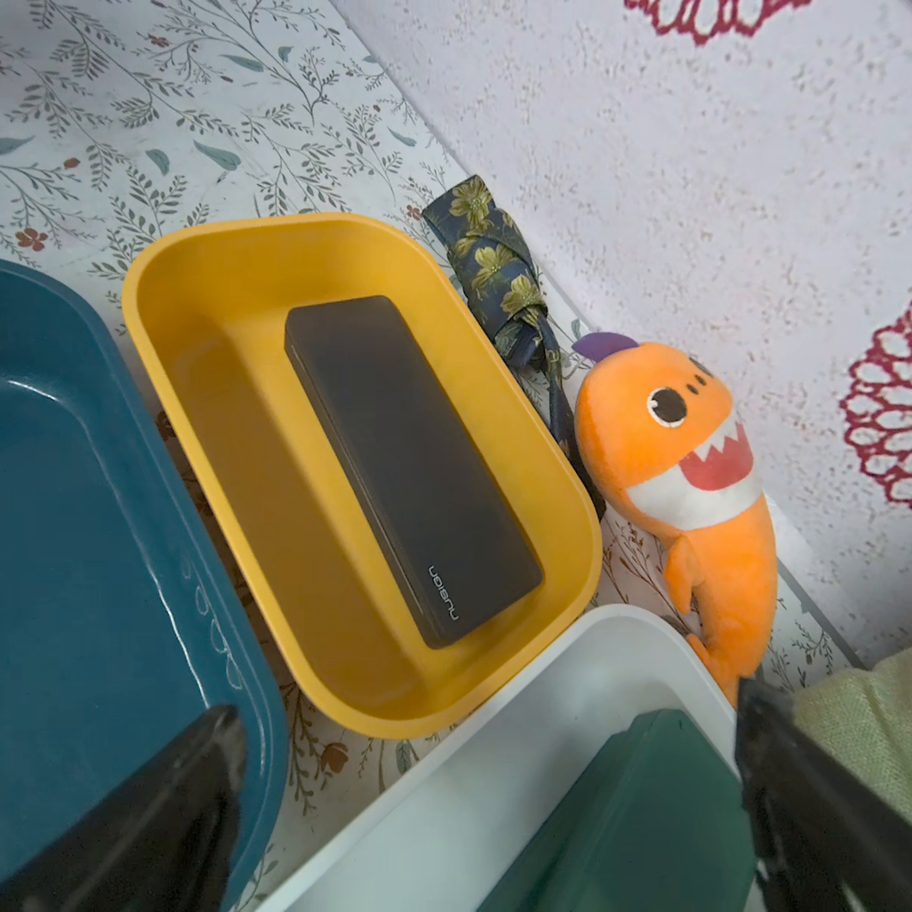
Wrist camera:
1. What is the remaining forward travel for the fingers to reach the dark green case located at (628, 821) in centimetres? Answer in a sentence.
The axial distance from the jaws to the dark green case located at (628, 821) is 7 cm.
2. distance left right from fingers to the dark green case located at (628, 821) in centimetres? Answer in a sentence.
In the left-right direction, the dark green case located at (628, 821) is displaced from the claw by 6 cm to the right.
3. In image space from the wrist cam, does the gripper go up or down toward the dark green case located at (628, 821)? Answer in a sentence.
Seen from the hand camera, aiming at the dark green case located at (628, 821) calls for a shift down.
